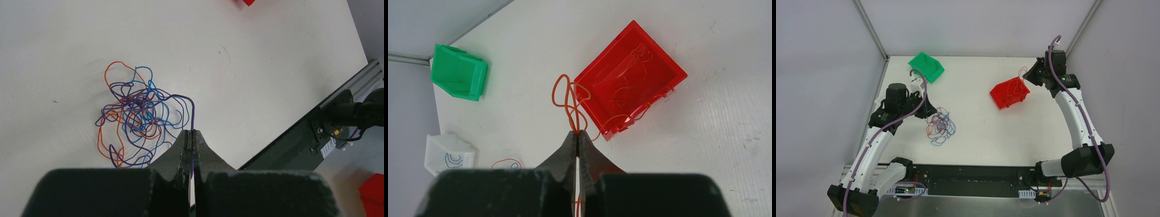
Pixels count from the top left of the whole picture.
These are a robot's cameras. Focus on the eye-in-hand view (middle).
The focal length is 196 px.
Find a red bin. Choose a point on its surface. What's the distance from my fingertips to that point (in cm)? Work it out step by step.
Where the fingertips would meet: at (578, 133), depth ≈ 14.9 cm
Red bin: at (655, 77), depth ≈ 35.5 cm
Forward = object depth − fingertip depth = 35.5 − 14.9 = 20.6 cm
Right of the fingertips ≈ 13.8 cm
Down from the fingertips ≈ -7.8 cm
Straight-line distance = √(forward² + right² + down²) = √(20.6² + 13.8² + (-7.8)²) = 26.0 cm
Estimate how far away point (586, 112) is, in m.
0.39
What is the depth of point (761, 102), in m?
0.29
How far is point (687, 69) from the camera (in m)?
0.34
